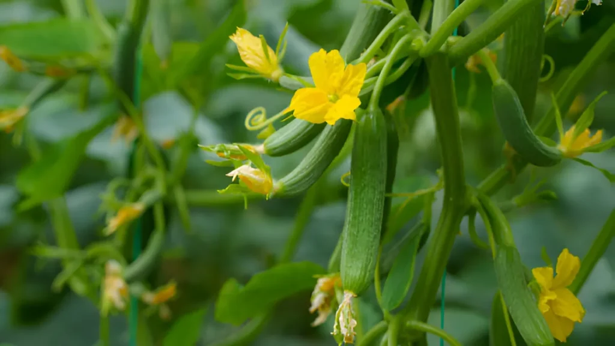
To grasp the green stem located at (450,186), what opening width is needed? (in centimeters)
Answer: 1.1 cm
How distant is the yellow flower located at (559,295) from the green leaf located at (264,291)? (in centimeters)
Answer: 18.6 cm
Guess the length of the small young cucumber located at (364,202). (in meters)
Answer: 0.089 m
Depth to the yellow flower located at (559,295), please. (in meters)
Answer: 0.444 m
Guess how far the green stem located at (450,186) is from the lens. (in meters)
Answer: 0.474 m
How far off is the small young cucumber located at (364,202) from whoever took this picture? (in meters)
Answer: 0.427 m
